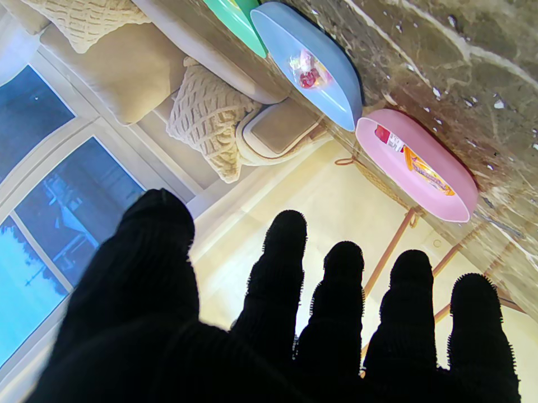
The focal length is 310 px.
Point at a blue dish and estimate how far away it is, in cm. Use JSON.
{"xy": [291, 35], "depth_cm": 24.5}
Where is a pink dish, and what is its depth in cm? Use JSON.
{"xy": [452, 207], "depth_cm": 29.8}
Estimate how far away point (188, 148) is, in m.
0.598
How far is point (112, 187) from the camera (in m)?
0.572
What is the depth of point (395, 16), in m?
0.162
